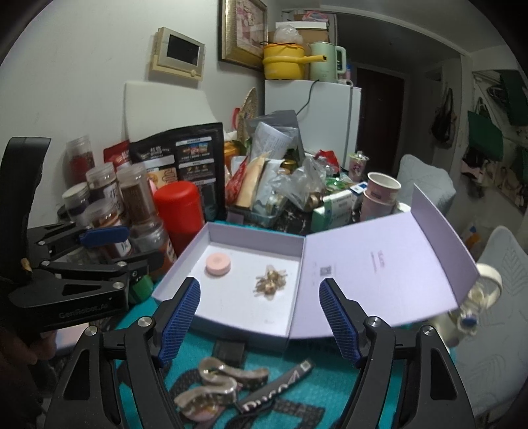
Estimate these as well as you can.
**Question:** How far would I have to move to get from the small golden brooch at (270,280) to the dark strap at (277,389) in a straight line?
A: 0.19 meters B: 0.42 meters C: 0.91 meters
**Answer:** A

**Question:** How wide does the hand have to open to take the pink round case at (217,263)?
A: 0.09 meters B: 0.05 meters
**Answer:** B

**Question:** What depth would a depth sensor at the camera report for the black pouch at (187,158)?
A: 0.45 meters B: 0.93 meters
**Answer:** A

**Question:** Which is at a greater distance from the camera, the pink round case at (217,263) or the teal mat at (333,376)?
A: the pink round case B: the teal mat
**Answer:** A

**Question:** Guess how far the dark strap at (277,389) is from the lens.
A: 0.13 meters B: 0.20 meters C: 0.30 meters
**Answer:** B

